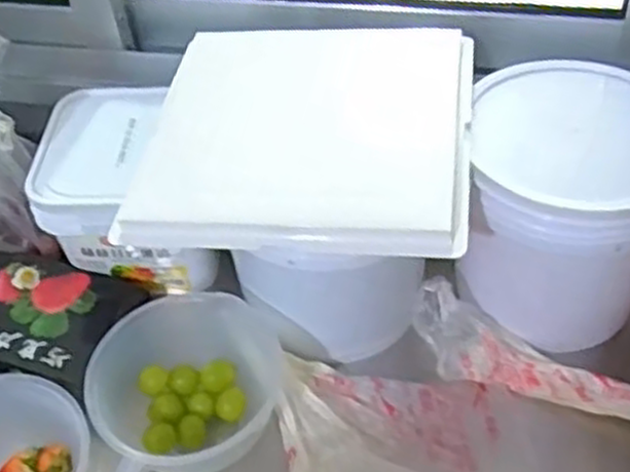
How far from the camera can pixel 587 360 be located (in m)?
0.765

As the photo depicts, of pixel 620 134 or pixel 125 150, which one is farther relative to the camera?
pixel 125 150

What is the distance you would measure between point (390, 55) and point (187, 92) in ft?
0.613

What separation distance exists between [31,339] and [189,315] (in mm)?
157

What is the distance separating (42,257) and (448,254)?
1.480 ft

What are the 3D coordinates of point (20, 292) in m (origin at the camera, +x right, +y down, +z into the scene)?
(-0.286, 0.055, 0.786)

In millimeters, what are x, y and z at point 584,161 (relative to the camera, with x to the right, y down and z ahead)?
(219, -61, 663)

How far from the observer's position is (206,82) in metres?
0.737

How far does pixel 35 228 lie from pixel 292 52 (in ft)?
0.985

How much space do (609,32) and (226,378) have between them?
46.9 cm

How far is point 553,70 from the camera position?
719mm

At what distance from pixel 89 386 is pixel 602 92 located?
0.498m

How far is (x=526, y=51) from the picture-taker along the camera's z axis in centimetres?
76.6

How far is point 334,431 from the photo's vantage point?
672mm

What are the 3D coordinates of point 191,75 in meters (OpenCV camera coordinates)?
(-0.114, -0.149, 0.750)

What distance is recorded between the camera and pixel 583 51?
757 mm

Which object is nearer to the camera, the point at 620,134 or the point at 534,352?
the point at 620,134

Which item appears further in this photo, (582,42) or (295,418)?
(582,42)

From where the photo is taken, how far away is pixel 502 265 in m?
0.722

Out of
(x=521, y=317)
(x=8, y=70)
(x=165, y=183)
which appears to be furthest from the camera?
(x=8, y=70)

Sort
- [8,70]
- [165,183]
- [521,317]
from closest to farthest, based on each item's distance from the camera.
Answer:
[165,183], [521,317], [8,70]

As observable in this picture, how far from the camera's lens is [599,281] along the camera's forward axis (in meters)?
0.694

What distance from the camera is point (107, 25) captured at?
2.759ft
